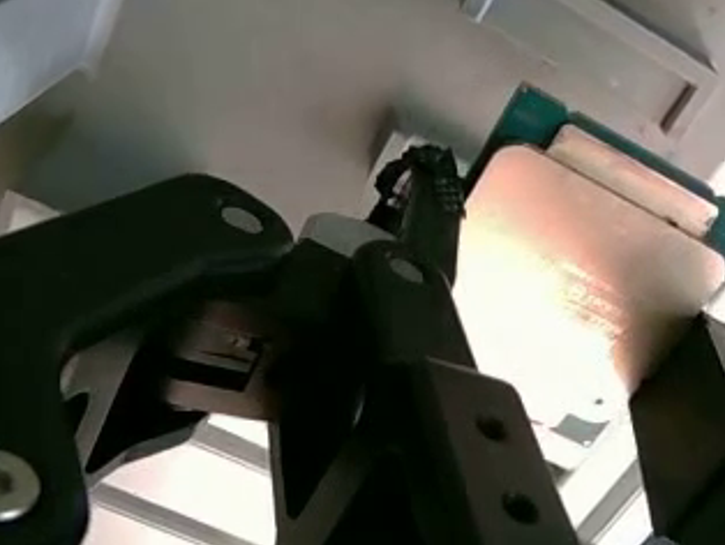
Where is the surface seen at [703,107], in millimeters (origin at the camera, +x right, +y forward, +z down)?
(77, 201, -37)

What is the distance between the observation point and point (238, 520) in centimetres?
30.4

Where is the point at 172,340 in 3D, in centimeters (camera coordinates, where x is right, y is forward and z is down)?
(-2.1, 10.8, 0.8)

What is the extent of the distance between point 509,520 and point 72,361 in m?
0.042

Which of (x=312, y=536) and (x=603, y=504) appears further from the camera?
(x=603, y=504)

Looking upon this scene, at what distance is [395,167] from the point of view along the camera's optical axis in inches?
6.06

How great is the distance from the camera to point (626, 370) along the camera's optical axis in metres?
0.152

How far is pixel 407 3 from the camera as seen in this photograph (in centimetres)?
21.1

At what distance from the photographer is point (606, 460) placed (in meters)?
0.275

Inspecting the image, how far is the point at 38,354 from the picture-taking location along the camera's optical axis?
3.26 inches

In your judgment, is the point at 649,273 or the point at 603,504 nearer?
the point at 649,273

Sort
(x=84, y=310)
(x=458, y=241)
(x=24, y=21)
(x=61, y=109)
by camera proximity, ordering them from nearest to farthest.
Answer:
1. (x=84, y=310)
2. (x=458, y=241)
3. (x=24, y=21)
4. (x=61, y=109)

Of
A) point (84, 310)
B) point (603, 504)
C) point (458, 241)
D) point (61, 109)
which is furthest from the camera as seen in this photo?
point (603, 504)

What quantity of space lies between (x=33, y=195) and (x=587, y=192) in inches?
6.27

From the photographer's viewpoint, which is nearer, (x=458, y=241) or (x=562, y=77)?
(x=458, y=241)

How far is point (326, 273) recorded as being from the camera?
0.118 meters

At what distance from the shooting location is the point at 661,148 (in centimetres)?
21.5

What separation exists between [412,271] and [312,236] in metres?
0.016

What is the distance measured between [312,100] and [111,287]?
0.138 metres

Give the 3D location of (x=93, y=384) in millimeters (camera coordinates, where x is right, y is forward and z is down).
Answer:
(-27, 96, 11)

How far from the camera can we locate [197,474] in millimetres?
296

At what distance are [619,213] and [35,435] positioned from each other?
0.304 feet
